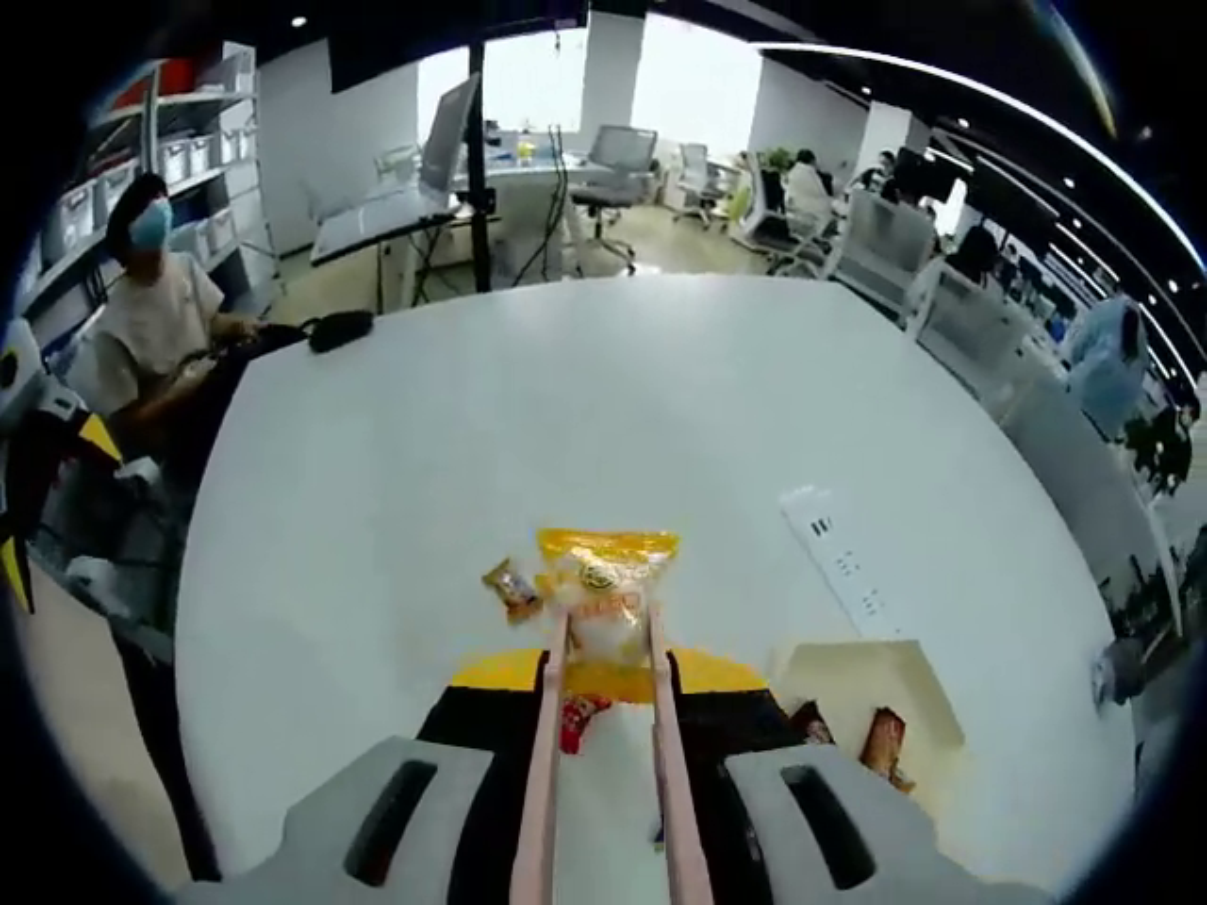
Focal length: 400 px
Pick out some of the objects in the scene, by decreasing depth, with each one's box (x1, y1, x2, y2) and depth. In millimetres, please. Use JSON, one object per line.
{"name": "gray office chair", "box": [673, 143, 724, 230], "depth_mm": 3306}
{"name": "green plant", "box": [760, 147, 794, 173], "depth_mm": 2657}
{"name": "gray office chair", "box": [571, 126, 656, 275], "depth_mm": 2035}
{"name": "gray office chair", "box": [737, 153, 826, 275], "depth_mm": 1831}
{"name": "gray office chair", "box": [822, 190, 934, 317], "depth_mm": 1336}
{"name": "white power strip", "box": [781, 486, 907, 639], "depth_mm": 321}
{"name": "brown snack packet", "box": [481, 558, 543, 624], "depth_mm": 246}
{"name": "beige square tray", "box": [768, 641, 966, 858], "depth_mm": 216}
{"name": "red wrapped candy", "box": [560, 694, 613, 754], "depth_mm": 197}
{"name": "brown snack packet", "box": [788, 699, 834, 745], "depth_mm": 191}
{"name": "brown snack packet", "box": [860, 707, 905, 781], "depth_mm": 173}

